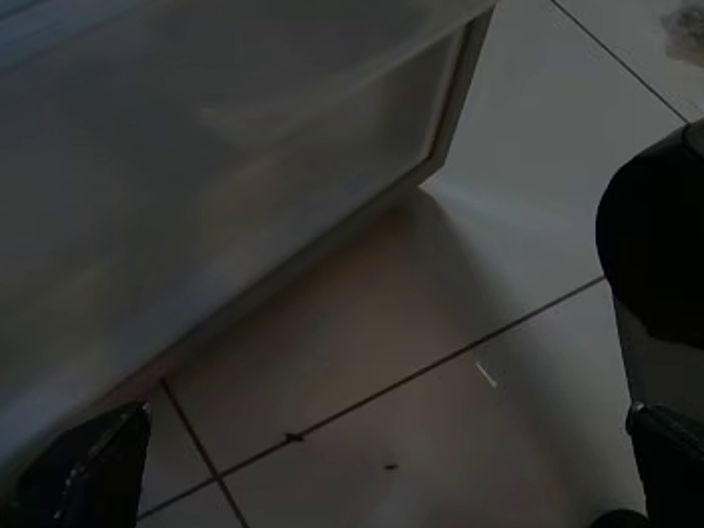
How far into the scene is point (169, 352), counting from the camera?

57.1 cm.

Check whether point (382, 490) lies at a greater depth than the tiled floor at (490, 253). Write 1 for yes and 0 for no.

0

depth of point (319, 400) relative to point (111, 1), how much more

37.7 cm.

In this picture, how far from the camera is point (516, 296)?

70.8 cm.

